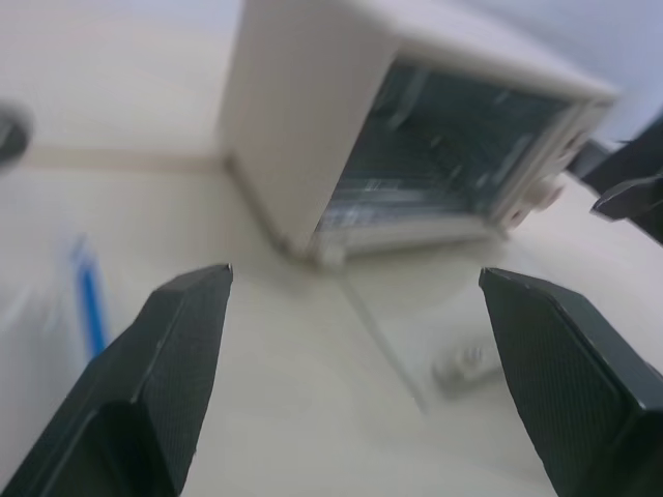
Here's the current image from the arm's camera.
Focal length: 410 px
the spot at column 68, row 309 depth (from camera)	21.5 centimeters
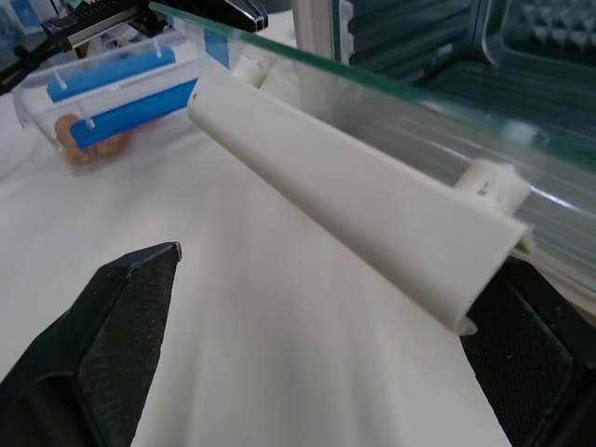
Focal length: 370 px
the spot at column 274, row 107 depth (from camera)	11.2 centimeters
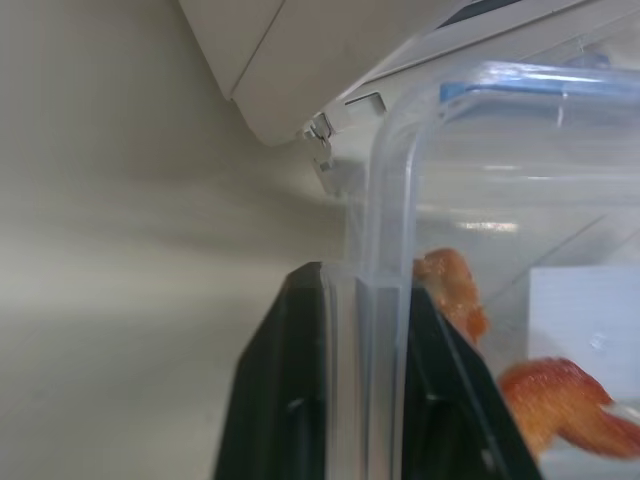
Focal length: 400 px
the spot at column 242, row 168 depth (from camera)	13.2 centimeters
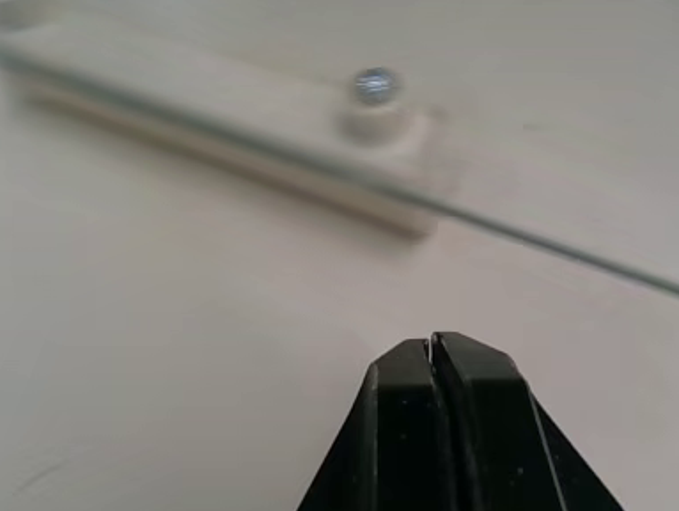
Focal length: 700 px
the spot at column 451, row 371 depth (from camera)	7.8 centimeters
